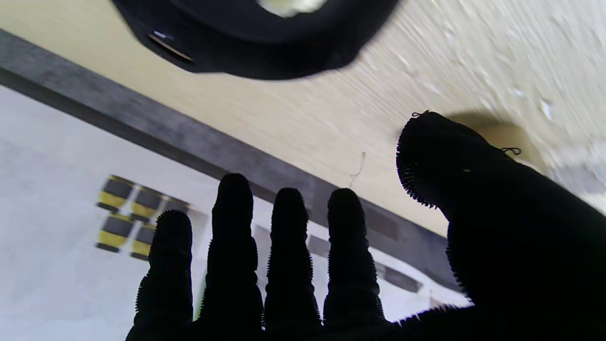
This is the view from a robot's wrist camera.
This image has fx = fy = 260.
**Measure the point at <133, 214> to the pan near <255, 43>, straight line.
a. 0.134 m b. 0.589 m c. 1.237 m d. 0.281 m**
d

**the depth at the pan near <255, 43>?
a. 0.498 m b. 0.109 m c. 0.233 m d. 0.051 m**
c

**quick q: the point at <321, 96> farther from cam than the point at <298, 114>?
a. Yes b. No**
b

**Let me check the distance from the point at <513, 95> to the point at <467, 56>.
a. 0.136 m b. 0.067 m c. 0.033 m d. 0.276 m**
b

